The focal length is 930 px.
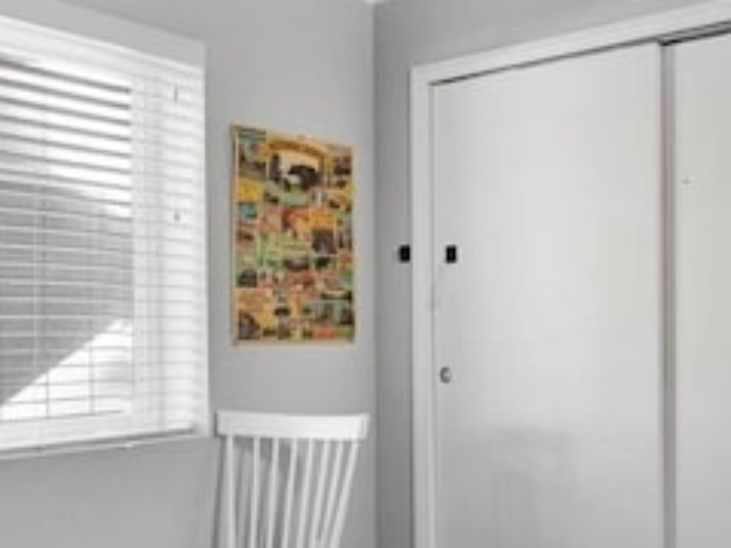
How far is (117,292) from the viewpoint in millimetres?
2876

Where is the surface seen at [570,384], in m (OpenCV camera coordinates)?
(0.66, 0.35, 2.91)

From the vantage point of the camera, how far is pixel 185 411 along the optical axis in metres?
2.97

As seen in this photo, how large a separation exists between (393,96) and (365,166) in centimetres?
27

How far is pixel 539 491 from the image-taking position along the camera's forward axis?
9.73 ft

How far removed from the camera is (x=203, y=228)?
9.87ft

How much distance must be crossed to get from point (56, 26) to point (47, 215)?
0.49m

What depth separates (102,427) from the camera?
2.83 m

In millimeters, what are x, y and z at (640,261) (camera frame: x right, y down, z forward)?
(834, -40, 2733)

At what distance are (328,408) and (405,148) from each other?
955 mm

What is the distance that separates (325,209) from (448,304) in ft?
1.72

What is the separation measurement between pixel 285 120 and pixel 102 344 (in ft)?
3.10

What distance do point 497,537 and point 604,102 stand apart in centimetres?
147

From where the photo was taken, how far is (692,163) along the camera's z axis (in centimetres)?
265

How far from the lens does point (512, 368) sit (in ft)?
10.1

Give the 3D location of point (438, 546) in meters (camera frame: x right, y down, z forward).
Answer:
(0.26, 0.96, 3.22)

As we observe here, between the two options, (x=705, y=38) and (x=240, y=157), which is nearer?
(x=705, y=38)

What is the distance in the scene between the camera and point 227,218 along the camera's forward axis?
121 inches

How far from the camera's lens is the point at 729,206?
8.35 feet

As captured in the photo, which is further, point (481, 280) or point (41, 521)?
point (481, 280)

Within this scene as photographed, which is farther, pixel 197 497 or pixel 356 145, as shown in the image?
pixel 356 145
